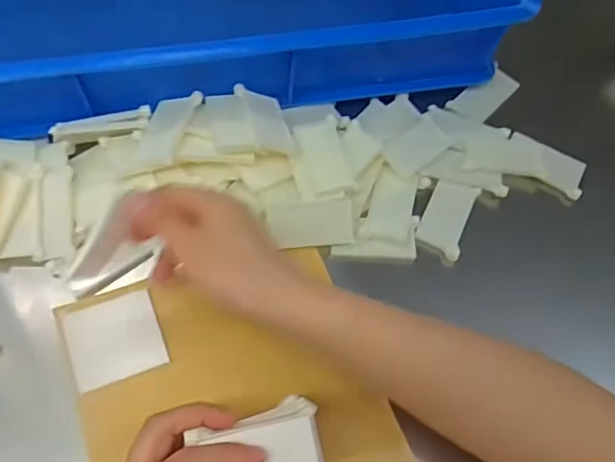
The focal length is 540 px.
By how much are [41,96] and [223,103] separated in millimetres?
165

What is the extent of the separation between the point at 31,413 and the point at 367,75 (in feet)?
1.460

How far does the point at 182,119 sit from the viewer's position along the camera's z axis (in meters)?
0.451

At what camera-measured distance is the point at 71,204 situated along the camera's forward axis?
1.398 ft

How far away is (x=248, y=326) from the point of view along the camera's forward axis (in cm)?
38.2

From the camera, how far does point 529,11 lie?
47.2cm

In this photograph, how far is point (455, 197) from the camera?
1.572 ft

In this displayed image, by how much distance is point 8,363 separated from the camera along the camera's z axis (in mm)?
474

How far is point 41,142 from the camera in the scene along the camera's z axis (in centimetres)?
44.7

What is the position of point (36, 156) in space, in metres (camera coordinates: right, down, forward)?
(-0.226, -0.061, 0.440)

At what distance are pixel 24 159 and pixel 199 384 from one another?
0.235 metres

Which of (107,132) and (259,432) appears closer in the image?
(259,432)

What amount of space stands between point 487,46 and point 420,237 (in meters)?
0.192

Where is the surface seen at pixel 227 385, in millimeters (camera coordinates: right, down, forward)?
(-58, 112, 375)

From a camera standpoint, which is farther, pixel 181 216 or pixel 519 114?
pixel 519 114

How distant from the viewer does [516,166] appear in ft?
1.637

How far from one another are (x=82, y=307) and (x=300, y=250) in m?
0.174

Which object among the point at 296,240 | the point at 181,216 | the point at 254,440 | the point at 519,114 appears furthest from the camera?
the point at 519,114

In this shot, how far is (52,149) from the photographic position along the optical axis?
1.460ft

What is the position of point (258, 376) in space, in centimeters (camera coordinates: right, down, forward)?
(-3.6, 10.4, 37.4)

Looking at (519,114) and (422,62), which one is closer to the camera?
(422,62)

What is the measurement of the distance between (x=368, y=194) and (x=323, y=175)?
0.042 metres

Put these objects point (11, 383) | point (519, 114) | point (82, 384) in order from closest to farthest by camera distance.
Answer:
point (82, 384) → point (11, 383) → point (519, 114)
